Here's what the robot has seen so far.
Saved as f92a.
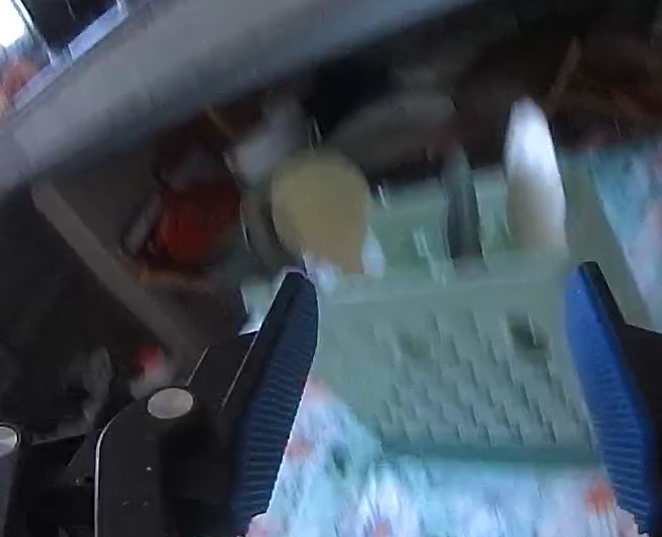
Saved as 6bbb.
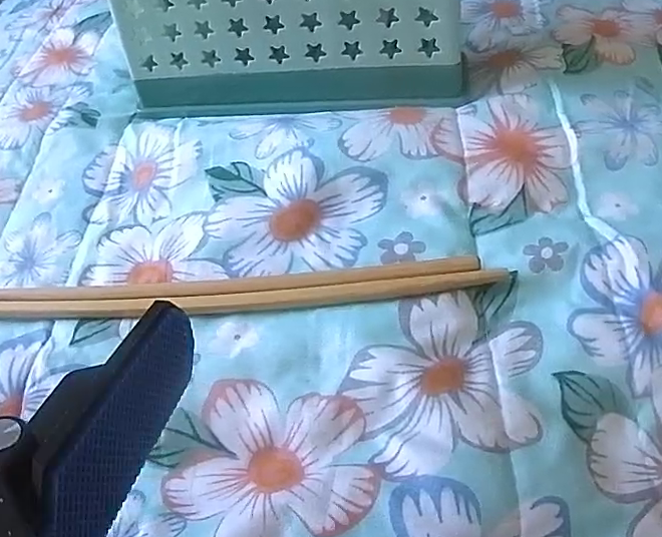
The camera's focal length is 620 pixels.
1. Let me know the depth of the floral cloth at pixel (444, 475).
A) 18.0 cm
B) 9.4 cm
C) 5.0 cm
A
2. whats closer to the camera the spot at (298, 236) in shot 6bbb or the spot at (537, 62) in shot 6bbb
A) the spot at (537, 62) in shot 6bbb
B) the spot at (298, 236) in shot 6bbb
B
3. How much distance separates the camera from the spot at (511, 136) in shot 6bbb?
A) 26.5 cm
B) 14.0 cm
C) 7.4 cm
A
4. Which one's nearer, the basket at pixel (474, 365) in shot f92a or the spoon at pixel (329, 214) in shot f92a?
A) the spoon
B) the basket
B
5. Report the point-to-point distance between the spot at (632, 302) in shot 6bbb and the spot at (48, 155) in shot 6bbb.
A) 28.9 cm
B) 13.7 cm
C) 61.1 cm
A
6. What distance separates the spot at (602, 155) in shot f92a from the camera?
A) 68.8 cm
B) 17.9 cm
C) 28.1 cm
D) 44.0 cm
D
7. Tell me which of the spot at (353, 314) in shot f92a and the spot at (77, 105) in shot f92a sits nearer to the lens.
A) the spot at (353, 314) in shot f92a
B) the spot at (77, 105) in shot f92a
A
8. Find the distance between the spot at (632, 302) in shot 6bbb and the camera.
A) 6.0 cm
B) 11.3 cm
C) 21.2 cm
C
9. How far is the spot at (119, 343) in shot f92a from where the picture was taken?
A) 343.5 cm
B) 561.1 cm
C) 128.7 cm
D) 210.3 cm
C
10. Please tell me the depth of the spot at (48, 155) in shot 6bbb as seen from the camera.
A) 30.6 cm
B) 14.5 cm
A
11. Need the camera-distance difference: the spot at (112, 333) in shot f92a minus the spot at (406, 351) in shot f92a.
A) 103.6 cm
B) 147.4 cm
A
